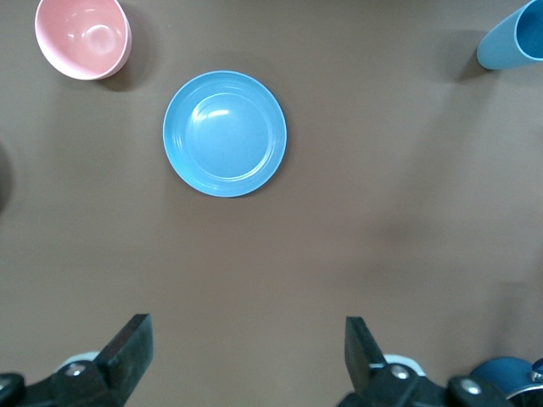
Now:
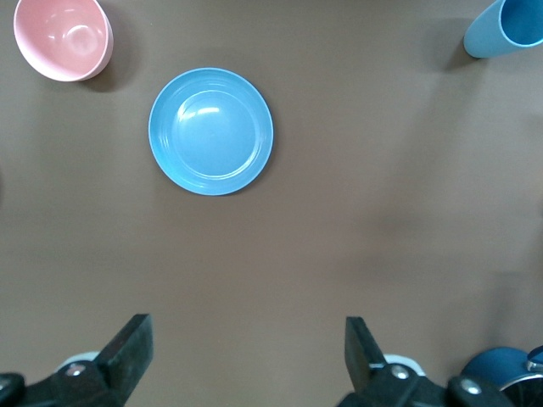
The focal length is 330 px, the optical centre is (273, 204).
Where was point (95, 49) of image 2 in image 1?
[113, 49]
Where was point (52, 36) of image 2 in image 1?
[71, 35]
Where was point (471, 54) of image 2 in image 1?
[483, 66]
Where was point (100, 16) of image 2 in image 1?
[120, 17]
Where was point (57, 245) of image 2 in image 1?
[66, 241]
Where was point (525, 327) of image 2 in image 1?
[530, 338]
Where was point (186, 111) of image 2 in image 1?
[200, 112]
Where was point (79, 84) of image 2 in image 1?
[95, 83]
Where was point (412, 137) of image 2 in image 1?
[423, 146]
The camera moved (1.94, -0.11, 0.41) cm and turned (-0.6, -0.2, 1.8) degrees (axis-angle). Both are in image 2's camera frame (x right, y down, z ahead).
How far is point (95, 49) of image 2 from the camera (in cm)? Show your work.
Match in image 1: (113, 49)
Lens distortion: small
Corrected for the turn = (113, 49) rotated by (0.6, 0.2, -1.8) degrees = (109, 50)
Disparity in x = 109 - 95 = 14 px
Pixels from centre = 109 - 273 = -164 px
Depth = (focal length * move right - pixels from centre * move ahead) / disparity = (330 * 1.94 - (-164) * 0.41) / 14 = (640.2 - (-67.24)) / 14 = 707.44 / 14 = 50.5 cm
